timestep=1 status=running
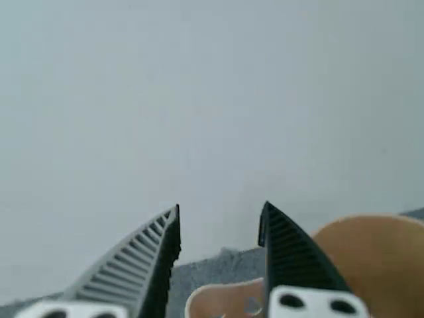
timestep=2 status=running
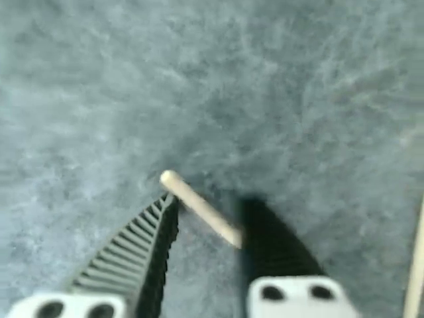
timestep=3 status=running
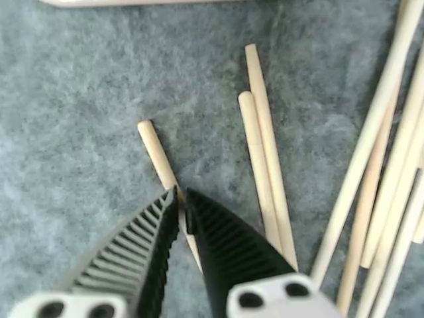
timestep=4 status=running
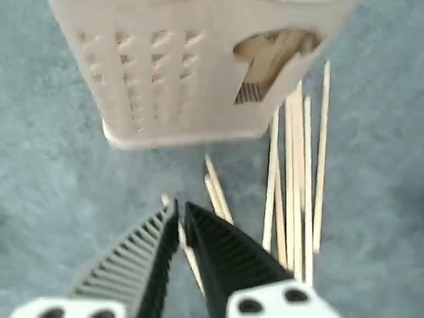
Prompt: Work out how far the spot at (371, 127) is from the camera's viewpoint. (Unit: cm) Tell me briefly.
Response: 26.8 centimetres from the camera.

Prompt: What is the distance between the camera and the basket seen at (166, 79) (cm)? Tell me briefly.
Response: 16.1 centimetres.

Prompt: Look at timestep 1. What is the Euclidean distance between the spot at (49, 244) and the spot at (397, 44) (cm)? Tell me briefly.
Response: Just about 49.2 centimetres.

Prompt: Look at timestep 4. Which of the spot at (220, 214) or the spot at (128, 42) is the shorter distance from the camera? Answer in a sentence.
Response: The spot at (128, 42) is nearer.

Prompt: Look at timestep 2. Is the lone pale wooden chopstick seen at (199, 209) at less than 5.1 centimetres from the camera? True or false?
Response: false

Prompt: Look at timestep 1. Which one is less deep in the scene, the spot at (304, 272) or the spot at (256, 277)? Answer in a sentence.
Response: The spot at (304, 272) is closer.

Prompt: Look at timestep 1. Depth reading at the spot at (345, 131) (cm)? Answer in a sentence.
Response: The depth is 38.4 centimetres.

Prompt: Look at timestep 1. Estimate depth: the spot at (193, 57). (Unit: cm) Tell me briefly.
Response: Looks like 32.0 centimetres.

